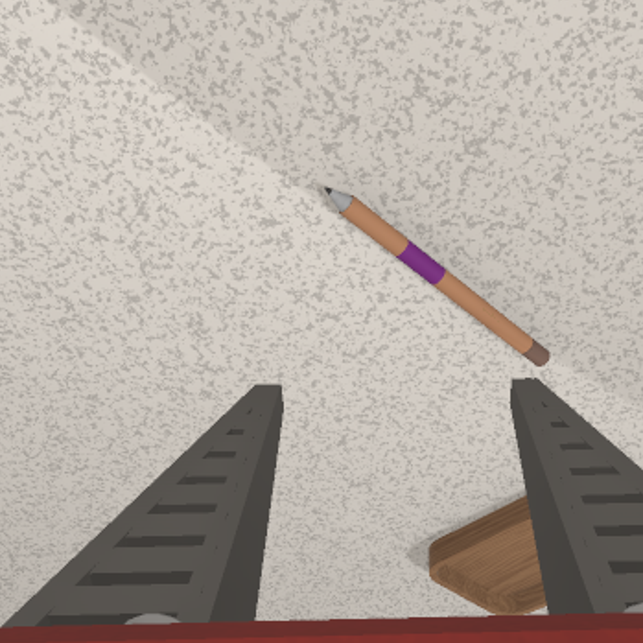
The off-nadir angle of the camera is 44 degrees.
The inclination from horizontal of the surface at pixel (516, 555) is 0 degrees.
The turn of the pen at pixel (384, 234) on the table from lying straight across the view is 40 degrees.
